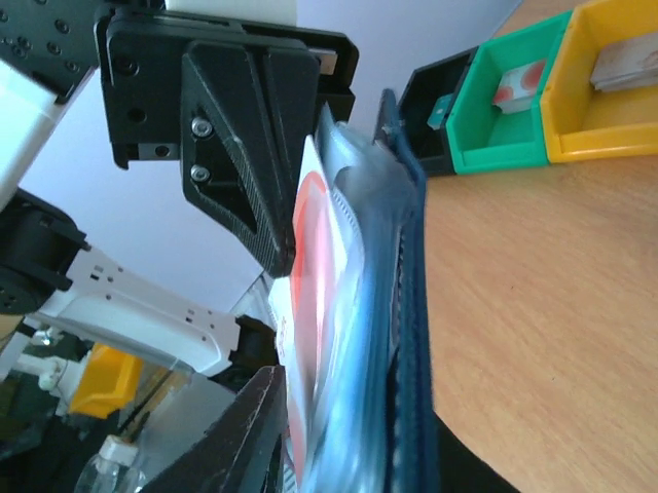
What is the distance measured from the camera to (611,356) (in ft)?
1.083

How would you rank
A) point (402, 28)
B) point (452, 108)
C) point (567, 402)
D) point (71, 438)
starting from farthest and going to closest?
point (71, 438) → point (402, 28) → point (452, 108) → point (567, 402)

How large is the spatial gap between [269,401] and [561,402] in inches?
13.95

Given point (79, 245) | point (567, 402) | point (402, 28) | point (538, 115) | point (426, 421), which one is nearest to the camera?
point (426, 421)

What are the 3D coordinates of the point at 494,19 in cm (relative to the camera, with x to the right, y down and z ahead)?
(31.3, -41.9, 74.7)

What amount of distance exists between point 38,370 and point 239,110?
149.4 cm

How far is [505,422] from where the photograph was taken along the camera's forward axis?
36.2 centimetres

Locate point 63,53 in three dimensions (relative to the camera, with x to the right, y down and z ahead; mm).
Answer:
(-135, -97, 205)

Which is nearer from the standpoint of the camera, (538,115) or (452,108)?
(538,115)

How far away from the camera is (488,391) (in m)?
0.388

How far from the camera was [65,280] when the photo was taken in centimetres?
36.2

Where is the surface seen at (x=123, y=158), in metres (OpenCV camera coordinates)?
(-0.085, -0.036, 0.168)

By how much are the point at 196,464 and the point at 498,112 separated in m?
0.605

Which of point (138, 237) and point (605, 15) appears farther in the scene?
point (138, 237)

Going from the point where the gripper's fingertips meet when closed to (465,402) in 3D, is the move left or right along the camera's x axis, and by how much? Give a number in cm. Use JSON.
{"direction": "right", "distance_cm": 13.8}

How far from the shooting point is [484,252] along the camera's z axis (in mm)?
473

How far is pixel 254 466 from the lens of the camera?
60 mm

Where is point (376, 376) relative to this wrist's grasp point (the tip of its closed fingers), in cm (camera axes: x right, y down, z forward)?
(0.7, -1.3, -3.2)

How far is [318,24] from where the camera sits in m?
0.650

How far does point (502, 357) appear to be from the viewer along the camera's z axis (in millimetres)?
394

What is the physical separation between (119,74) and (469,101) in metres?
0.486

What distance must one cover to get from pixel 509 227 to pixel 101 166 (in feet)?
1.991

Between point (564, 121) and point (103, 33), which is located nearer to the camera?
point (103, 33)

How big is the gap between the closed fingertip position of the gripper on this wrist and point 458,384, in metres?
0.364

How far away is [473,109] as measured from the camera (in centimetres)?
53.0

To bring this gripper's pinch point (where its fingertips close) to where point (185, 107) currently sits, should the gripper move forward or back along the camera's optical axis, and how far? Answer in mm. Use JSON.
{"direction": "forward", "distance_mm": 48}

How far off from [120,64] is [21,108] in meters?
0.150
